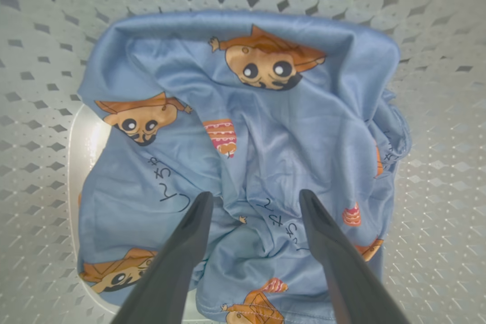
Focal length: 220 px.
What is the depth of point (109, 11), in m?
0.09
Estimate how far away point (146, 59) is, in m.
0.10
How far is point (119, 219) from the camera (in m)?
0.13
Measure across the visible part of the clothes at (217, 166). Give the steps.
True span ≈ 20.7 cm
Opposite edges: (96, 162), (395, 174)
Apparent span = √((395 - 96)² + (174 - 162)²) = 299 px
